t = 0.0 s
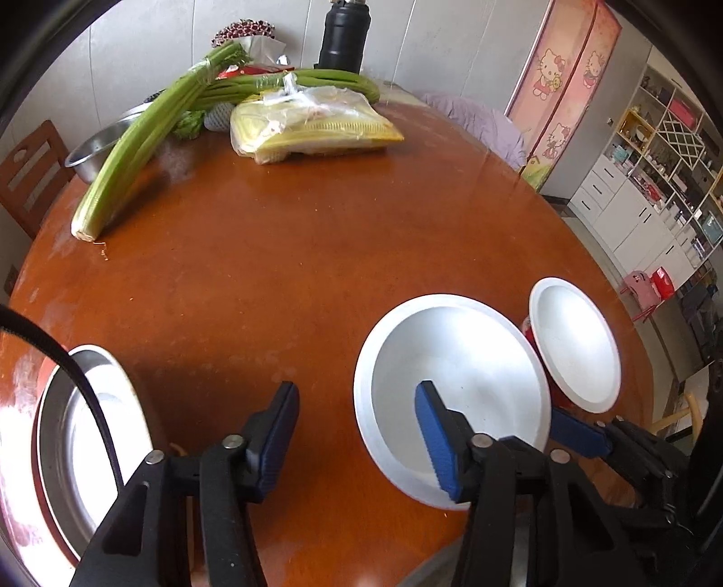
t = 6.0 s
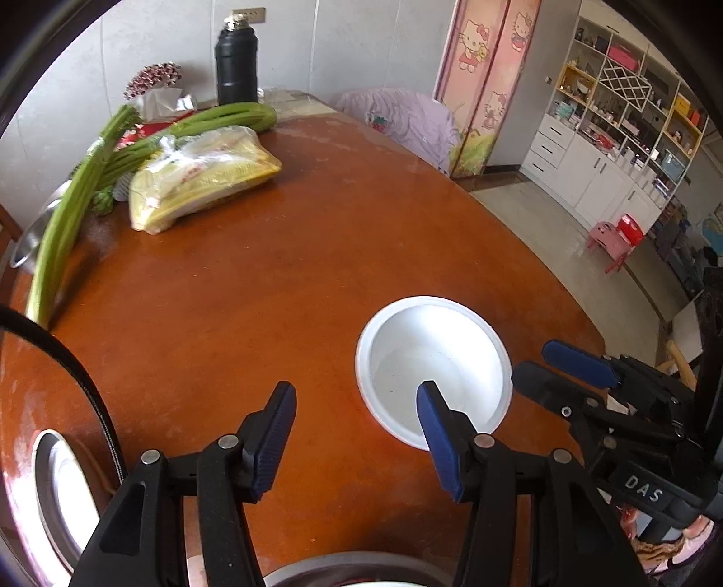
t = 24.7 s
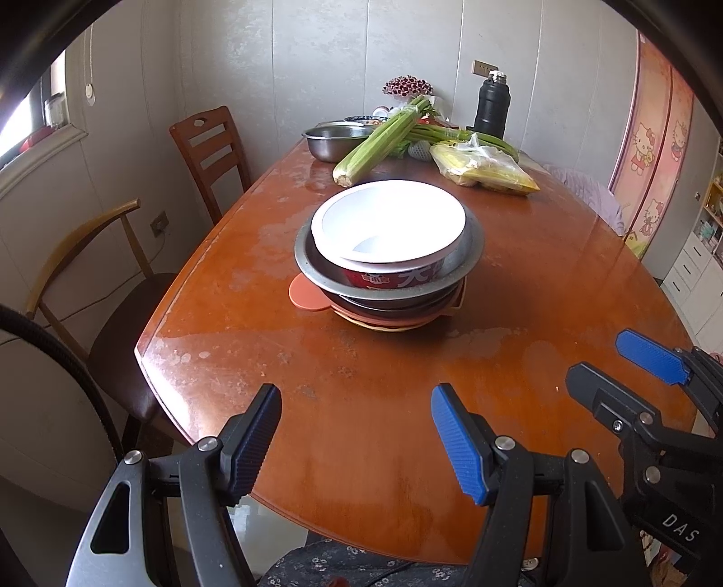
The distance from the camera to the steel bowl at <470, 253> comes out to 17.5 centimeters.
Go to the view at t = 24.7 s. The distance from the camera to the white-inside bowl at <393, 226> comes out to 23.3 centimeters.
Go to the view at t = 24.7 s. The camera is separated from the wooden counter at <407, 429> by 17.3 centimeters.
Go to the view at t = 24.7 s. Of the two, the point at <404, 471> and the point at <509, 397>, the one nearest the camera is the point at <404, 471>.
